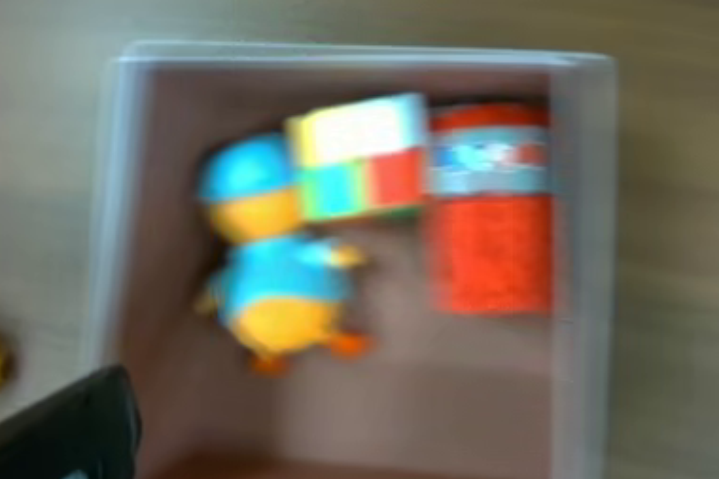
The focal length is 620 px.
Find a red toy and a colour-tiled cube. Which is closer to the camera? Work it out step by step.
Red toy: pixel (492, 205), depth ≈ 25.3 cm
Colour-tiled cube: pixel (358, 139), depth ≈ 28.0 cm
Compare the depths: 25.3 < 28.0
Closer to the camera: red toy
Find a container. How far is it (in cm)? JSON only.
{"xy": [441, 426], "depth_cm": 31.1}
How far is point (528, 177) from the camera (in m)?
0.256
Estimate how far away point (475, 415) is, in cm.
31.0
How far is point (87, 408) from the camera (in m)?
0.081
